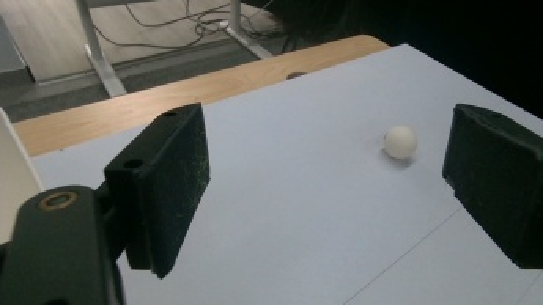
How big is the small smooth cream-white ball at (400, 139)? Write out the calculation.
Actual size ≈ 3.9 cm
Endpoints: (400, 124), (400, 158)
Size in pixels = 158 - 124 = 34 px
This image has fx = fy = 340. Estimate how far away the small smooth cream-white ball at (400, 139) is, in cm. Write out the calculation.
Distance = focal length * actual size / size in pixels = 340 * 3.9 / 34 = 39.0 cm
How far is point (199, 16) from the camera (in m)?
2.250
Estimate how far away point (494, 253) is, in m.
0.336
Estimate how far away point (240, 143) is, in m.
0.401
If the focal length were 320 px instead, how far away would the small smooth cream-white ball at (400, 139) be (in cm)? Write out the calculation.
Distance = focal length * actual size / size in pixels = 320 * 3.9 / 34 = 36.7 cm
